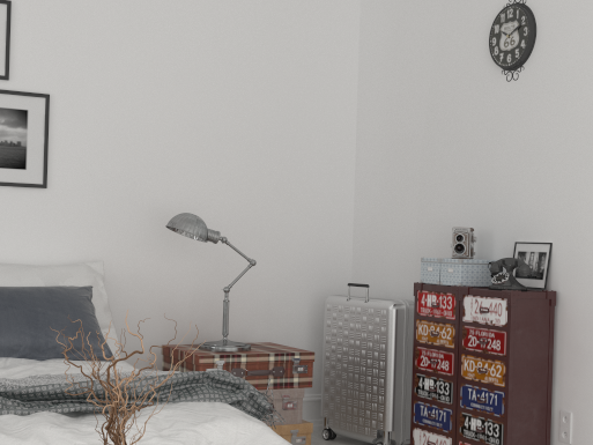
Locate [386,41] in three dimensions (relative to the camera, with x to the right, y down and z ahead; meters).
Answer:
(0.53, -1.06, 6.00)

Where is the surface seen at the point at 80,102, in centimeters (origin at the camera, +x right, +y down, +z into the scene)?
(-114, -63, 545)

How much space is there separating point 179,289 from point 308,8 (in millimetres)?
1832

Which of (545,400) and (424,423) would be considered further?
(424,423)

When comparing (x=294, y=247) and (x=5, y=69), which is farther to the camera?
(x=294, y=247)

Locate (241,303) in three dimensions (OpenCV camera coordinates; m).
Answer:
(-0.32, 0.47, 5.89)

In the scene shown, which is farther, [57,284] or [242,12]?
[242,12]

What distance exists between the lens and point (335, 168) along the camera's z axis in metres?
6.19

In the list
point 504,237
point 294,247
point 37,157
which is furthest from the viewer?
point 294,247

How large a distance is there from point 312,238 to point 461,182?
115cm

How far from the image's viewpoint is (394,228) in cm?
585

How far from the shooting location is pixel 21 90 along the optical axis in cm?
531

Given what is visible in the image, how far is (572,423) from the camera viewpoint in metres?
4.53

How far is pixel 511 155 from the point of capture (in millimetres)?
4974

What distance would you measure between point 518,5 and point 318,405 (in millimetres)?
2623

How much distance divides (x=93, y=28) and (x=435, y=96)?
1.86m

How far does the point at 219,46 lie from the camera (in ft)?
19.1

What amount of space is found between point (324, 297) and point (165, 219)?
1.11 m

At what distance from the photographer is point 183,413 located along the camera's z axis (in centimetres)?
346

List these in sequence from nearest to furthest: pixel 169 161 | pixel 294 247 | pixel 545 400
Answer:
pixel 545 400
pixel 169 161
pixel 294 247

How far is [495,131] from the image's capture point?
5091 mm

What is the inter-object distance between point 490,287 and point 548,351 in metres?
0.39

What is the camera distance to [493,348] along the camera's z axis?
4.60 m
